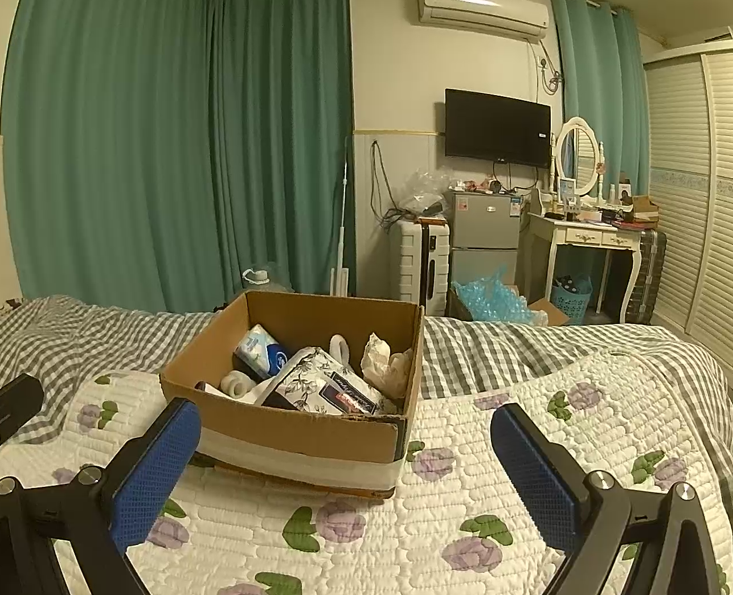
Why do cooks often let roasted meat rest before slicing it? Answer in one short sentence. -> Resting helps the meat keep more of its juices when it is cut.
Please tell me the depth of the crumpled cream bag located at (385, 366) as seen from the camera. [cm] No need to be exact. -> 34 centimeters
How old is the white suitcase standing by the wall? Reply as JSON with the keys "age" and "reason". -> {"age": null, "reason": "The photo can't show how old the suitcase is."}
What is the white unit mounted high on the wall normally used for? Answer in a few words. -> Cooling or heating the room's air
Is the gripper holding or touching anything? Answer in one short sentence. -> No, the blue-padded jaws are open and hold nothing.
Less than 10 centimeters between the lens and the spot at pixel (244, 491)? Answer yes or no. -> No
